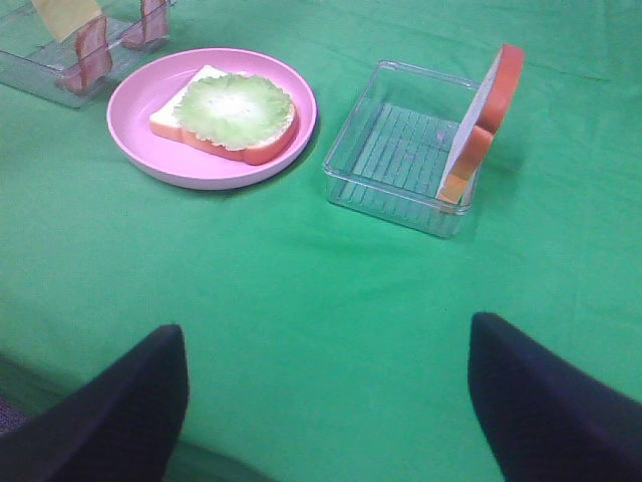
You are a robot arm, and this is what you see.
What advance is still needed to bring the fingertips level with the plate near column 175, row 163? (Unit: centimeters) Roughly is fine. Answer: Something like 38 cm.
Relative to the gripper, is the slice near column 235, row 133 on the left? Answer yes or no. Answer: Yes
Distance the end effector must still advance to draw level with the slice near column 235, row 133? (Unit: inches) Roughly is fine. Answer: 15 in ahead.
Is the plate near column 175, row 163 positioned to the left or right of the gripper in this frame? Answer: Left for the plate near column 175, row 163.
